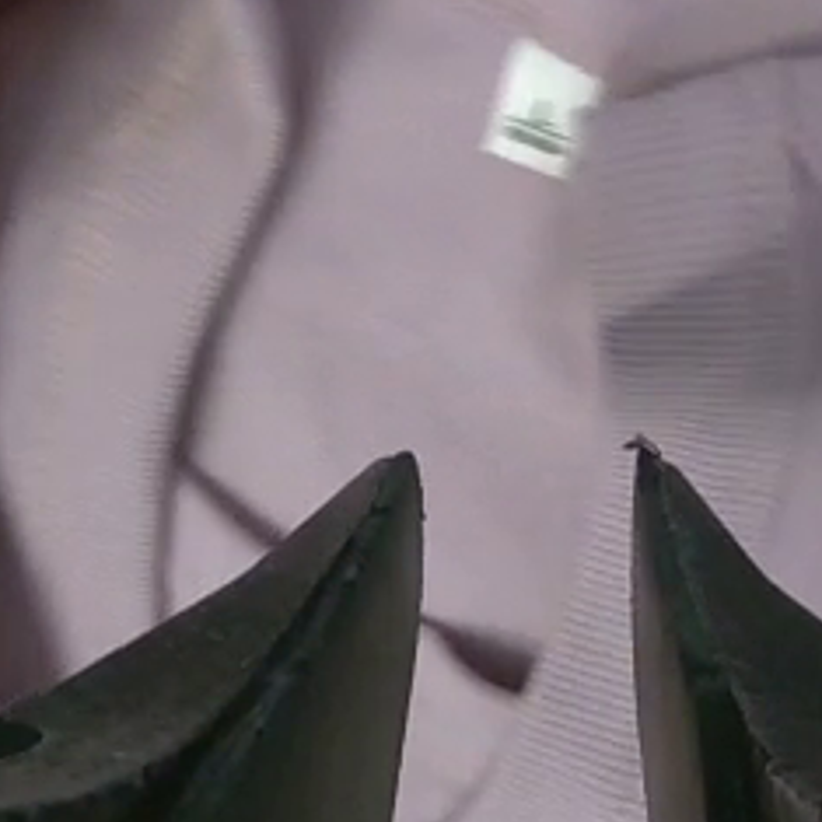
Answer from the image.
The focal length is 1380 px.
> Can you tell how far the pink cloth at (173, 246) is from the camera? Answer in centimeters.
19.5
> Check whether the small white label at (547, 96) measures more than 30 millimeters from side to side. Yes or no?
No.
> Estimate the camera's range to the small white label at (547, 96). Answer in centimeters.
17.9
